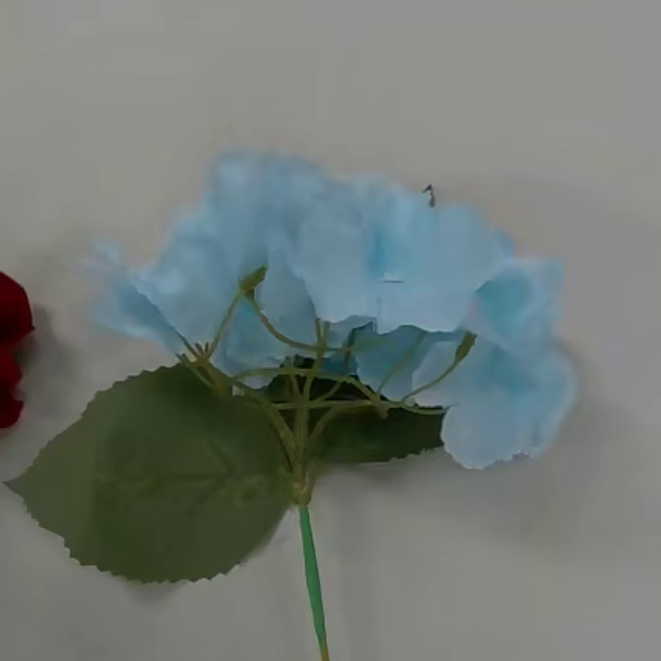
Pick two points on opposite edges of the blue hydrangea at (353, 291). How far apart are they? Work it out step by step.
Actual span ≈ 13.3 cm
Edge pixels: (177, 223), (573, 377)
Span in the image = sqrt((573 - 177)^2 + (377 - 223)^2) = 425 px
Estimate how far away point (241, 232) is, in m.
0.181
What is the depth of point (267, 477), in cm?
24.1
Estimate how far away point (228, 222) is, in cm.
18.3
